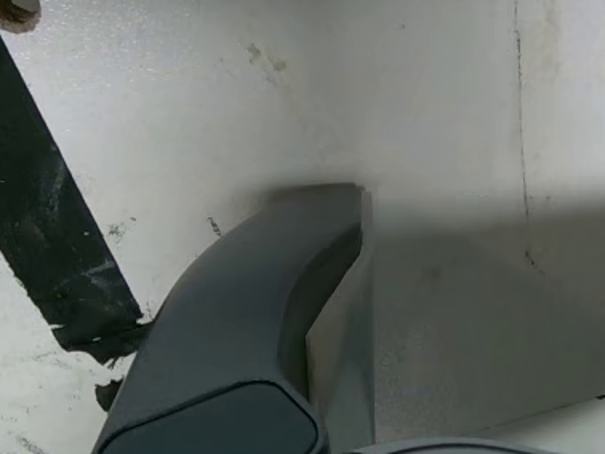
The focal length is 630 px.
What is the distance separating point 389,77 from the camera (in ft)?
0.40

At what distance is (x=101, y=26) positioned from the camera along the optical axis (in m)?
0.11

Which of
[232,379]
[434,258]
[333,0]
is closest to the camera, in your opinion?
[232,379]

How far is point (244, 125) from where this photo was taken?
12.3cm

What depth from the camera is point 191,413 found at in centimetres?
7.3

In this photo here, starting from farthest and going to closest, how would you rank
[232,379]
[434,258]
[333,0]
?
[434,258], [333,0], [232,379]

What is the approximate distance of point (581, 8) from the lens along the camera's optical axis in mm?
121

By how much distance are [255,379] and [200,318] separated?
15 millimetres

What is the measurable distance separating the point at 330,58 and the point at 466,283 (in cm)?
6.5

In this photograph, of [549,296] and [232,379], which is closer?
[232,379]

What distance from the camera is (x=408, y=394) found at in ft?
0.55

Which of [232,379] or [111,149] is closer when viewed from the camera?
[232,379]

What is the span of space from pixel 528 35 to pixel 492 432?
4.53 inches

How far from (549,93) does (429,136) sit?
0.03 metres

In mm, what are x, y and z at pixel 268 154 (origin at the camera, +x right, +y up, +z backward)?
(-7, 14, -127)

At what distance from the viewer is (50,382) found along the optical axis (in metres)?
0.15

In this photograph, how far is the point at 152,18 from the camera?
0.368 feet

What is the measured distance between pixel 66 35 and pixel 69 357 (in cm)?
7.2

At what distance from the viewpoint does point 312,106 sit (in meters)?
0.12

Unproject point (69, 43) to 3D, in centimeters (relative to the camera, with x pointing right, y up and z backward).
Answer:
(-4.0, 3.1, -11.3)

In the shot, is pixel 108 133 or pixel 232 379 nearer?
pixel 232 379

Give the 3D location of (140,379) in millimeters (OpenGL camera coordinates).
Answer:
(-20, -19, -79)

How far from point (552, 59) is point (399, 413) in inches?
3.91
